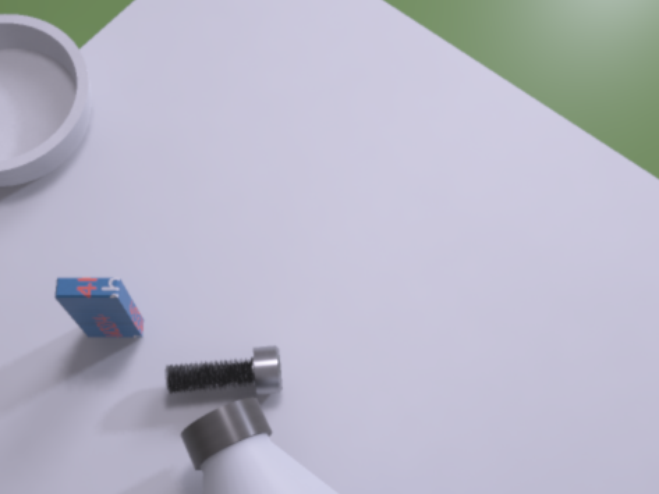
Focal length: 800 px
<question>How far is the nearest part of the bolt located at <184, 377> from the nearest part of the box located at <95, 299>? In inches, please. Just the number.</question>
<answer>0.7</answer>
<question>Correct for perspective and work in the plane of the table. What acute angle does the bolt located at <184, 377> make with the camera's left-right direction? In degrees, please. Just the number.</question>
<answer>6</answer>
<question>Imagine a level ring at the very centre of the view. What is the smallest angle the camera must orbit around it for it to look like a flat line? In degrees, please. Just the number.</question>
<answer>67</answer>
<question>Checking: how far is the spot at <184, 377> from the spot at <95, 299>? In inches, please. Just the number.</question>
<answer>1.9</answer>
